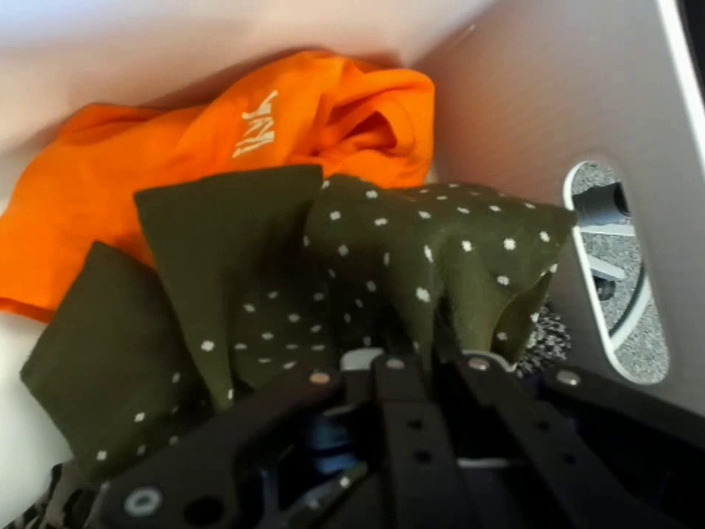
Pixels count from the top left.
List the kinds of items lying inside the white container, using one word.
Fabrics
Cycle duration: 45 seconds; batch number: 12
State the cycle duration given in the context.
45 seconds
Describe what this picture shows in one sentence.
A black gripper is at a dark olive cloth with white dots, next to a crumpled orange cloth in a white bin with an oval handle hole.
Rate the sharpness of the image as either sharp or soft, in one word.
Soft
What's the z-distance of the point at <352, 339> from the camera? (in cm)
16.8
Where along the depth axis is the point at <277, 280>, counting from the camera? (in cm)
17.7
Say the depth of the orange cloth at <205, 153>. (in cm)
23.1
